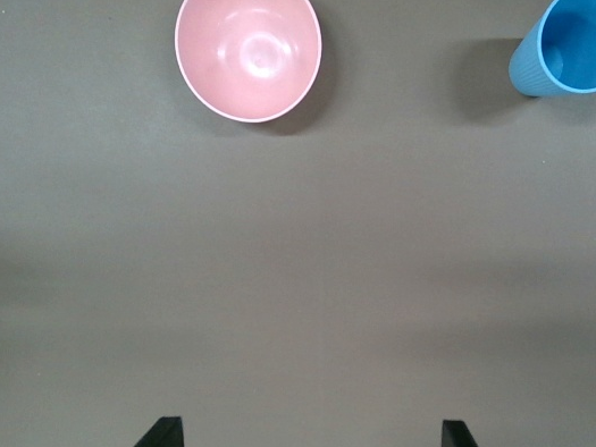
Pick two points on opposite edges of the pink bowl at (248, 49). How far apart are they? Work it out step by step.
Actual size ≈ 13.3 cm
Edge pixels: (177, 58), (320, 58)
Size in pixels = 320 - 177 = 143 px
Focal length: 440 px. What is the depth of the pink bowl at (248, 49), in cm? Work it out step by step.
Distance from the camera = focal length × actual size / size in pixels = 440 × 13.3 / 143 = 40.9 cm
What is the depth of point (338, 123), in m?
0.466
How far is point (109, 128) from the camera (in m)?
0.470
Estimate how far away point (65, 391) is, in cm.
54.3
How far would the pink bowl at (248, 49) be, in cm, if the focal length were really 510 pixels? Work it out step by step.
Distance from the camera = focal length × actual size / size in pixels = 510 × 13.3 / 143 = 47.4 cm
